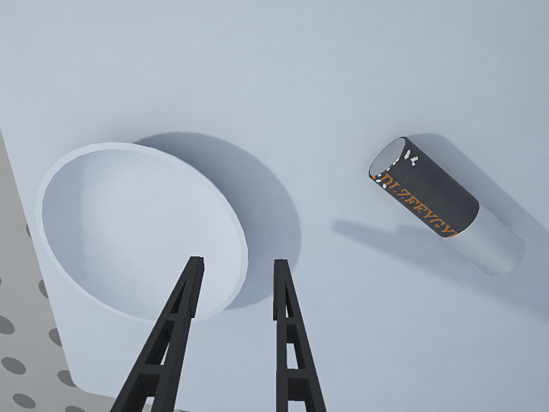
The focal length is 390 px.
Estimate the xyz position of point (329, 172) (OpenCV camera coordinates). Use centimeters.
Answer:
(2.4, -1.5, 17.5)

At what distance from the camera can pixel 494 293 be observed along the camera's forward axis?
19.4cm

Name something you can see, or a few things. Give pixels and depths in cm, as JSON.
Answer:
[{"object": "bowl", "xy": [139, 229], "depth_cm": 20.1}, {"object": "battery", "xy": [447, 207], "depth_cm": 15.3}]

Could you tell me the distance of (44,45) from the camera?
16.5cm

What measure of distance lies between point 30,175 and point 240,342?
14.7cm

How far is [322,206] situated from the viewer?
184mm

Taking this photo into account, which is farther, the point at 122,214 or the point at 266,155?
the point at 122,214

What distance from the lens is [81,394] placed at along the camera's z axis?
0.953 ft

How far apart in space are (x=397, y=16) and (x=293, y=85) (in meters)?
0.045

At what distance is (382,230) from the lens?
0.185m

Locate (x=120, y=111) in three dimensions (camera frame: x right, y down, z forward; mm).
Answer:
(-68, -42, 175)

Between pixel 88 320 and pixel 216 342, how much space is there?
0.274 ft

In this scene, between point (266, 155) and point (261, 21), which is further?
point (266, 155)

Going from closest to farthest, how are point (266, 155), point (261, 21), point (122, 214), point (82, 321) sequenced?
point (261, 21), point (266, 155), point (122, 214), point (82, 321)

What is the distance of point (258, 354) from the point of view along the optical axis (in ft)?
0.789

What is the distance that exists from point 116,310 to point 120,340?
2.32 inches

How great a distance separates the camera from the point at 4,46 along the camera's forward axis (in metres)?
0.168

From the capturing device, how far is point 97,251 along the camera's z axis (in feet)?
0.677
